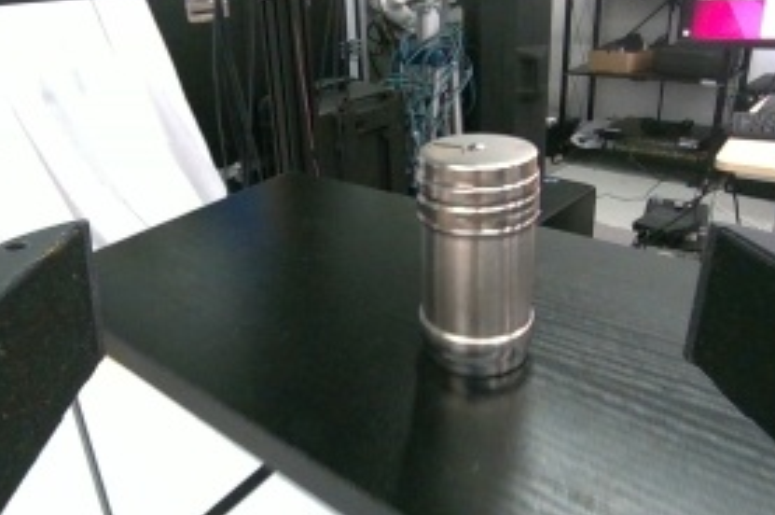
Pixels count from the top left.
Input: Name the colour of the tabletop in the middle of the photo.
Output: Black
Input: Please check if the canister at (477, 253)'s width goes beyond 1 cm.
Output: yes
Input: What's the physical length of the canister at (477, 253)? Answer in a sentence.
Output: I'd put the canister at (477, 253) at 8.6 cm.
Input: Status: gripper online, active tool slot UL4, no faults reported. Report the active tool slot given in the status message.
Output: The active tool slot is UL4.
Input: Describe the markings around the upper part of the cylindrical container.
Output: It has several raised horizontal ridges running around it.
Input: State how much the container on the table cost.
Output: I can't tell what the container cost from the photo.
